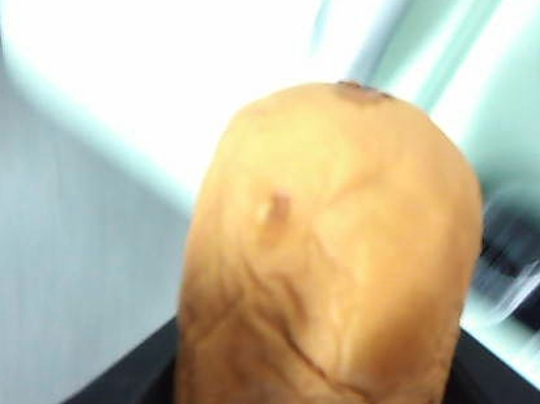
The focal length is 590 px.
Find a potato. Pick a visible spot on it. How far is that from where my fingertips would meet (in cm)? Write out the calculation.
Where the fingertips would meet: at (306, 322), depth: about 12.3 cm
Potato: at (323, 294), depth: about 7.5 cm
Forward = object depth - fingertip depth = 7.5 - 12.3 = -4.8 cm
Right of the fingertips: about 0.2 cm
Down from the fingertips: about -1.5 cm
Total distance = sqrt(forward^2 + right^2 + down^2) = sqrt((-4.8)^2 + 0.2^2 + (-1.5)^2) = 5.0 cm
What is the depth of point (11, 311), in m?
0.33
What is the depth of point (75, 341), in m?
0.32
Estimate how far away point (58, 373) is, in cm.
32.6
